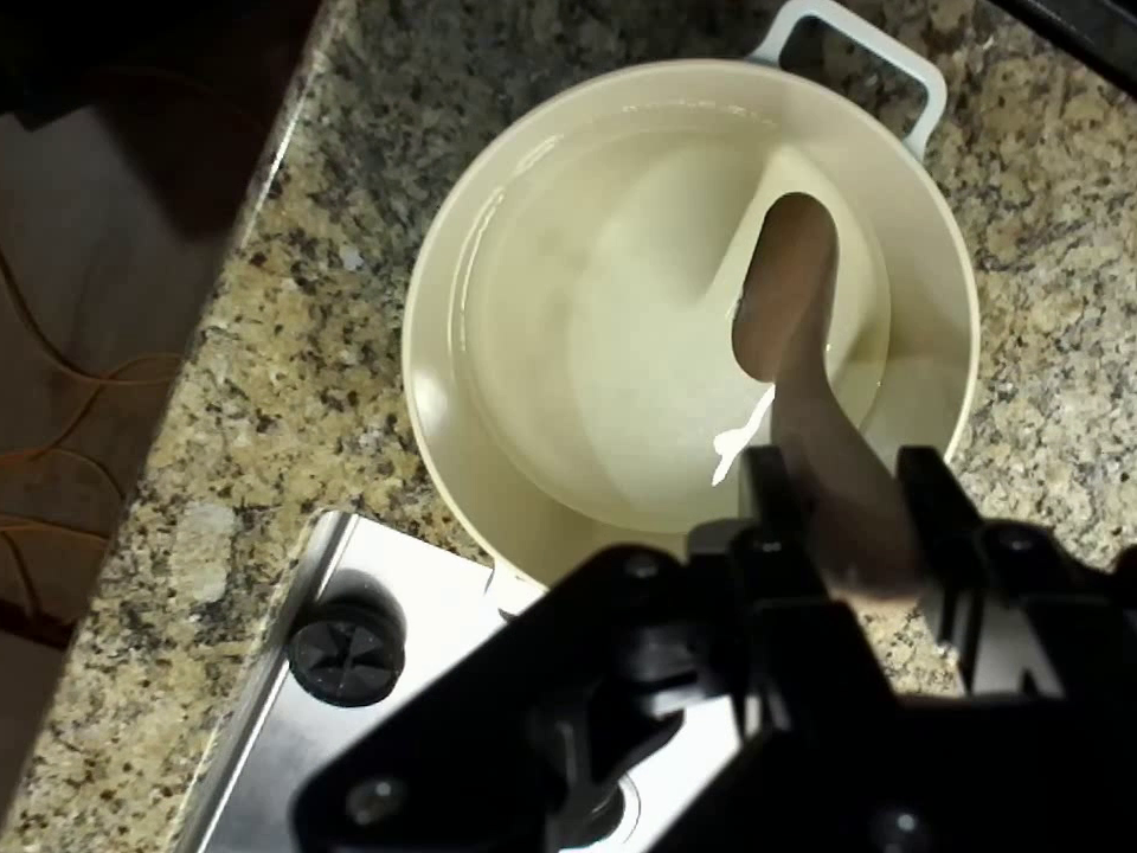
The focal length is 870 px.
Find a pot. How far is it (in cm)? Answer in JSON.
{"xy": [936, 309], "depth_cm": 40.8}
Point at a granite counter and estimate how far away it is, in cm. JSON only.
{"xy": [320, 391], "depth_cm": 46.1}
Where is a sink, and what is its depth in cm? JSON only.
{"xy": [434, 594], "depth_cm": 66.7}
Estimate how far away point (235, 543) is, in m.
0.480
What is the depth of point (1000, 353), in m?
0.500
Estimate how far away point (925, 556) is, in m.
0.149
